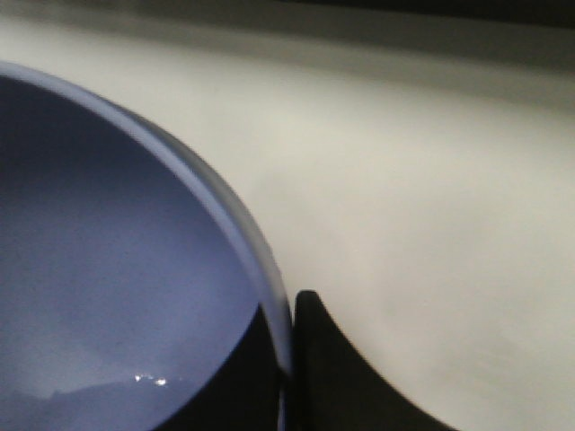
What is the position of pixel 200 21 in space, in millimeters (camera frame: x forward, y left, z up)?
(389, 79, 162)

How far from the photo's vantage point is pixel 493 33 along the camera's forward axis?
27.6 cm

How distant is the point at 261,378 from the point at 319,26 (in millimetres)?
307

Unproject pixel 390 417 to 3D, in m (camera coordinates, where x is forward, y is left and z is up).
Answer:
(0.063, -0.014, -0.030)

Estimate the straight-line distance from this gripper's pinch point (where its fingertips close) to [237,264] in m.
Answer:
0.027

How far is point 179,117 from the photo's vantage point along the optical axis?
44.4 cm

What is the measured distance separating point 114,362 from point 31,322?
1.18 inches

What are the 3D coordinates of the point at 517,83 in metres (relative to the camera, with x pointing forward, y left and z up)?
(0.279, -0.143, 0.077)

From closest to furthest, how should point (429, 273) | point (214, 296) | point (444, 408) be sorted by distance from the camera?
point (214, 296) → point (429, 273) → point (444, 408)

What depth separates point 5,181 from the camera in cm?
13.5

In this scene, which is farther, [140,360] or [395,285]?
[395,285]

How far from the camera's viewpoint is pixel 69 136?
0.411ft

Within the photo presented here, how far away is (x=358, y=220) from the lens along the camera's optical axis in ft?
1.224

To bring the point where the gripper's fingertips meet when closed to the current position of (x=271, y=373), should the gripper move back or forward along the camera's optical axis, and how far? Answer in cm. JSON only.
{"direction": "back", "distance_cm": 4.0}

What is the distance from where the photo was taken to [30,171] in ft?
0.439

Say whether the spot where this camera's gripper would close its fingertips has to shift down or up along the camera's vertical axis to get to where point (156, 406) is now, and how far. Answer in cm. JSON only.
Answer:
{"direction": "down", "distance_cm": 3.3}

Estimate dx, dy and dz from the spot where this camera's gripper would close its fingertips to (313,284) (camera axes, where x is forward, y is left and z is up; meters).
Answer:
(0.306, -0.021, -0.043)

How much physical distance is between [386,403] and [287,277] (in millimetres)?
375

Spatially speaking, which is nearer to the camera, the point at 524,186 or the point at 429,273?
the point at 524,186

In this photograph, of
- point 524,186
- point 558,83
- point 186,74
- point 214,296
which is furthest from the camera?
point 186,74

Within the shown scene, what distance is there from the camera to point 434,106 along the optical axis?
0.310 metres

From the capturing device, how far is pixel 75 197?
0.139 meters

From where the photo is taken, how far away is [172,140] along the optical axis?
0.393 feet

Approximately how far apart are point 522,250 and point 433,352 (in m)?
0.120

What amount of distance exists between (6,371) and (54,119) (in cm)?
8.6

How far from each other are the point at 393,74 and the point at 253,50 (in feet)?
0.404
